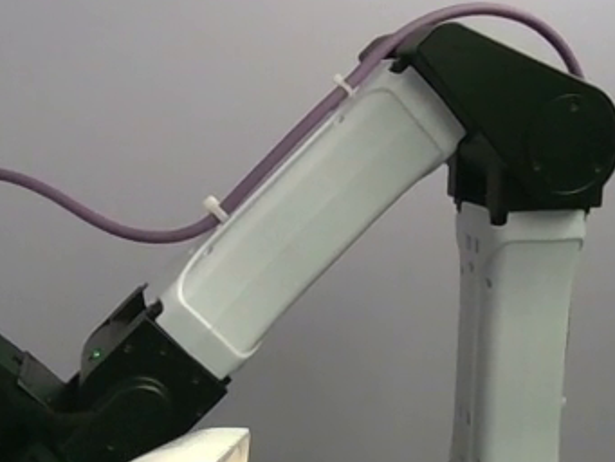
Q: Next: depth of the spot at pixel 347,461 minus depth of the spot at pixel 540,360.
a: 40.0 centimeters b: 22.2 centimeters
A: a
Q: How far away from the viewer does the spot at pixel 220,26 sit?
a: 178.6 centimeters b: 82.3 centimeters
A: b
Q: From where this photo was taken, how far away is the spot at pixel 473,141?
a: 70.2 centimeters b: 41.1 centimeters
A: b
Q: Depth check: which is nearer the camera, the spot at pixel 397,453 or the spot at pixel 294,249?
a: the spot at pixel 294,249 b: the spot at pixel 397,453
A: a
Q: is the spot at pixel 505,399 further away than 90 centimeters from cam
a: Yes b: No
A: b
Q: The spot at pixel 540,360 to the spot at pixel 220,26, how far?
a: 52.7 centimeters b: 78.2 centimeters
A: a
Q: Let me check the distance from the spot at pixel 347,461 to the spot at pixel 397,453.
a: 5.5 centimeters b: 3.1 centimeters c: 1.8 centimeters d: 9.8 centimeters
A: a
